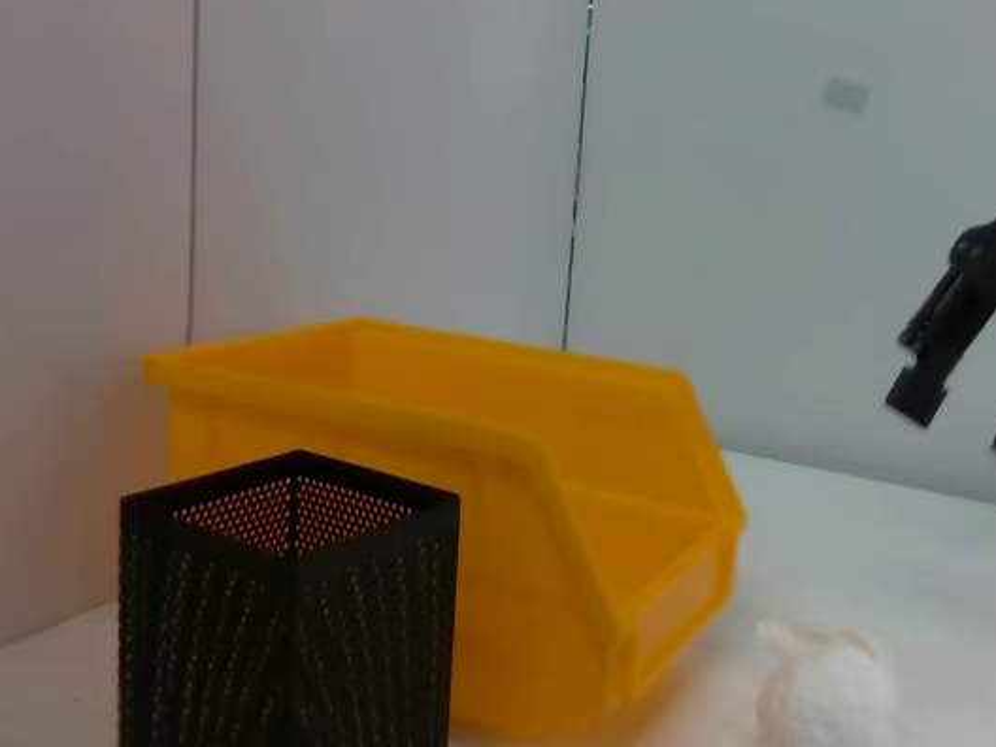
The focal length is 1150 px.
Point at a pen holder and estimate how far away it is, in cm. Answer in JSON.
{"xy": [291, 615], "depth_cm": 29.8}
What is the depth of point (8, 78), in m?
0.439
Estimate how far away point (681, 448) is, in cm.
50.1
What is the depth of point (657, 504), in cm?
50.8
